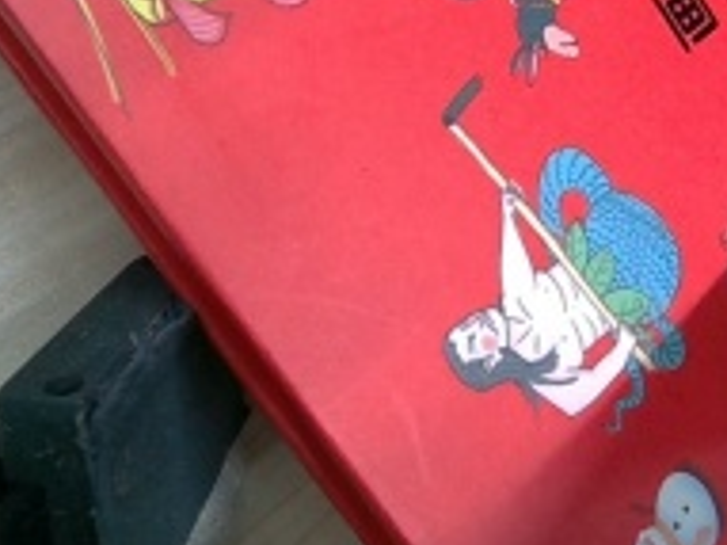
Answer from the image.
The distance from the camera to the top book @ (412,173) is 0.09 m.
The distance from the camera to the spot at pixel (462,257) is 0.09 m.
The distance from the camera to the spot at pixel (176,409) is 0.08 m.
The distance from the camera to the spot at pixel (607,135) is 0.10 m.
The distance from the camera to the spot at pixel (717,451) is 0.10 m.
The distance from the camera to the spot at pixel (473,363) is 0.09 m.
